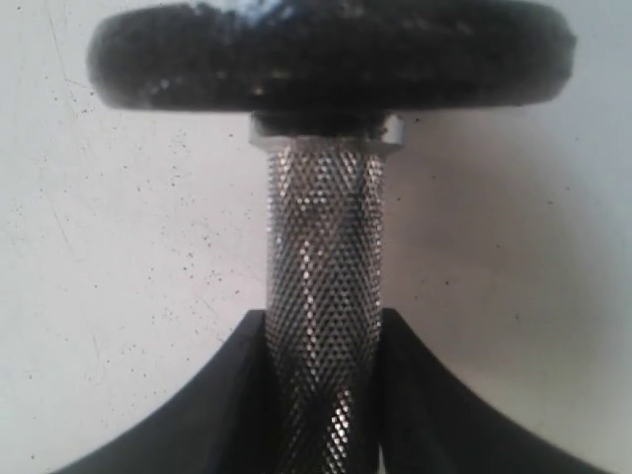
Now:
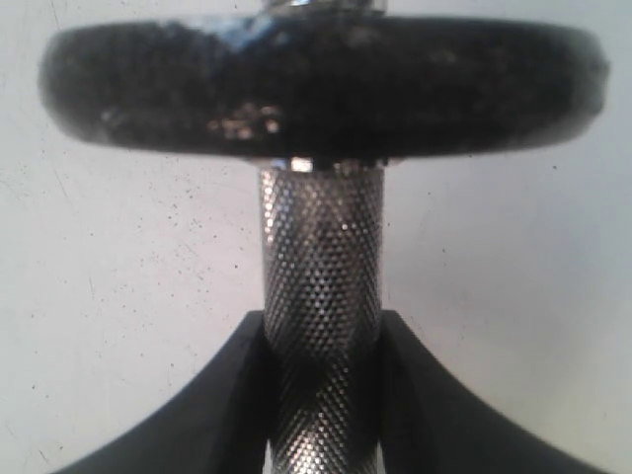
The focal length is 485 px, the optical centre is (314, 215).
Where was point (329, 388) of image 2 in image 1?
moved
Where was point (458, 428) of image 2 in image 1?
on the gripper
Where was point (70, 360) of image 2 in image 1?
[71, 428]
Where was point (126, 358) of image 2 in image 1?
hidden
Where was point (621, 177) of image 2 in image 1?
out of view
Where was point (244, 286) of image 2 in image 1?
hidden
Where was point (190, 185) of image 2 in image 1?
[208, 229]
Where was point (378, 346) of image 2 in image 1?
on the gripper
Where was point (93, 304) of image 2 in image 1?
[95, 366]
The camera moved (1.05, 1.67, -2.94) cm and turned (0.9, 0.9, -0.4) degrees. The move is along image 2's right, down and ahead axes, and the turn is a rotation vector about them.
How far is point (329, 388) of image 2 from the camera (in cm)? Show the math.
Same point in image 1: it moved, so can't triangulate
Estimated depth ~ 9.1 cm
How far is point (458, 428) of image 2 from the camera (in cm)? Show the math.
Same point in image 1: it moves with the camera, so can't triangulate
Estimated depth ~ 6.9 cm
